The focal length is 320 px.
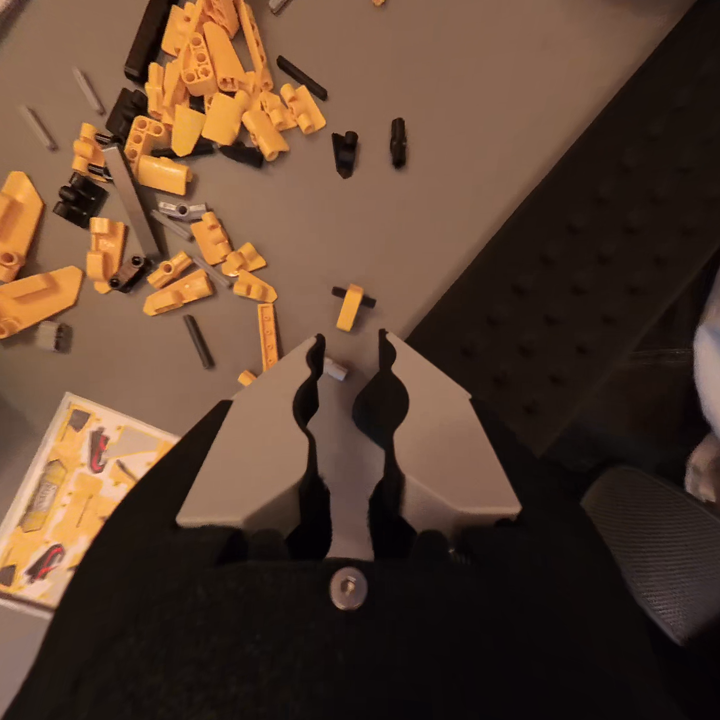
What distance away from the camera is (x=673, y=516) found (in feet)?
0.74

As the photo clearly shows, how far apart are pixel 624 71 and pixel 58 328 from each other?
1.154 ft

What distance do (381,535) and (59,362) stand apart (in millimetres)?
204

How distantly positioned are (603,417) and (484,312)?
0.20m

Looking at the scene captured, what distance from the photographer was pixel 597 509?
0.22 m

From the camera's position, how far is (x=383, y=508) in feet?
0.61

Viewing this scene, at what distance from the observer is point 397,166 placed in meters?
0.18

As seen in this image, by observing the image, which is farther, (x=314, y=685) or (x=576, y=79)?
(x=576, y=79)

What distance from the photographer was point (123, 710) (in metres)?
0.04

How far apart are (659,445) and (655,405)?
0.04 m

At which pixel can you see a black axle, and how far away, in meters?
(369,301), 0.177 meters

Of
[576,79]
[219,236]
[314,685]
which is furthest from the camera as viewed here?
[576,79]

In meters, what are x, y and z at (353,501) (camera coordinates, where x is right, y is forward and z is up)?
(-0.004, 0.186, -0.084)

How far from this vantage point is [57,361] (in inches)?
6.75

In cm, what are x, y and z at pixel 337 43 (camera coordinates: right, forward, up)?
(-1.3, 18.2, 17.6)

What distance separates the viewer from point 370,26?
7.20 inches

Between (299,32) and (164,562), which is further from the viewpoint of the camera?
(299,32)

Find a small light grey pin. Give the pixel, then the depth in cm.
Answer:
[337, 370], 17.6 cm

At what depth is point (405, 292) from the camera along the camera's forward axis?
0.613ft
